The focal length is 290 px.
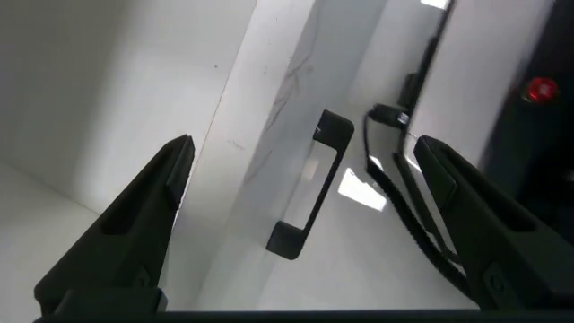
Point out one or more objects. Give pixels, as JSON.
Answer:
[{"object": "drawer handle", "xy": [328, 185]}]

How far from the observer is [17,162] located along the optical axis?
0.36 m
